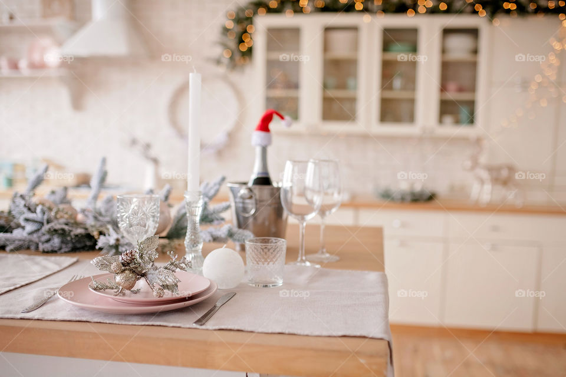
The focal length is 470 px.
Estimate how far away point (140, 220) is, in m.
0.935
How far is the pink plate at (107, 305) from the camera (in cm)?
71.7
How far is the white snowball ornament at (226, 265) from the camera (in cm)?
84.6
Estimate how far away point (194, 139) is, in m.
0.939
